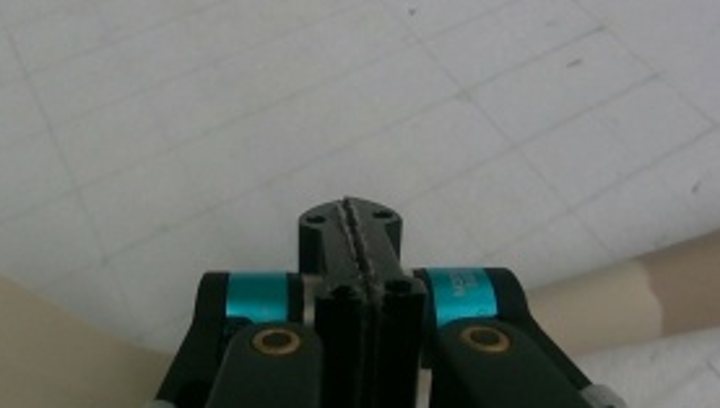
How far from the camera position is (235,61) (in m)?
0.145

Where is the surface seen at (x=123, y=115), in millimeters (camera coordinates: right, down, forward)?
(-58, -22, 133)

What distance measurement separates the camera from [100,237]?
0.380ft

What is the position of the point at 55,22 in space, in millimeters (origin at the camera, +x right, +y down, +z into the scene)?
(-82, -50, 146)

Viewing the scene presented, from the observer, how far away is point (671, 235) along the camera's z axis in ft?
0.437

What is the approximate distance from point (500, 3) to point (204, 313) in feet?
0.429

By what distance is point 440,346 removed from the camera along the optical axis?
6.7cm

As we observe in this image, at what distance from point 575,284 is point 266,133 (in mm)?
74

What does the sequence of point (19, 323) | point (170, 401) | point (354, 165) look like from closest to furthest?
point (170, 401) < point (19, 323) < point (354, 165)

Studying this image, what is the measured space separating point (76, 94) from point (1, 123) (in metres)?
0.019

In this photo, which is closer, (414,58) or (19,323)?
(19,323)

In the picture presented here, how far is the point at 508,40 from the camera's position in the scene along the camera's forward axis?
0.523 ft

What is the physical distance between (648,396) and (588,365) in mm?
20

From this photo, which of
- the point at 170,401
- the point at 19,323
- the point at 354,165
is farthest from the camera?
the point at 354,165

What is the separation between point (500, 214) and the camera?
13.1 cm

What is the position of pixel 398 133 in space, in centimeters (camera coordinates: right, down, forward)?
(0.9, -1.7, 13.9)

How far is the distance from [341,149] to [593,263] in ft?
0.197

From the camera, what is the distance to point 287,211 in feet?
0.408

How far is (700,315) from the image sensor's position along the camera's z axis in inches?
4.61

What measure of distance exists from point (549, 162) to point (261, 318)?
90mm

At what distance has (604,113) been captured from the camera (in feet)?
0.491

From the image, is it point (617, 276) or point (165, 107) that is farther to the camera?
point (165, 107)

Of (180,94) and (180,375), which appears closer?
(180,375)
